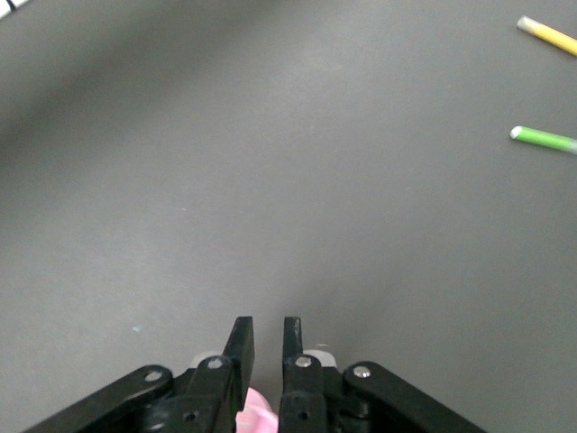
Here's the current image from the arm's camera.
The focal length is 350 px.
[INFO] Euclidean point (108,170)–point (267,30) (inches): 11.5
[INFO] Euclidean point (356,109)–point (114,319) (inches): 15.8
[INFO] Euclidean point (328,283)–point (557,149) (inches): 17.6
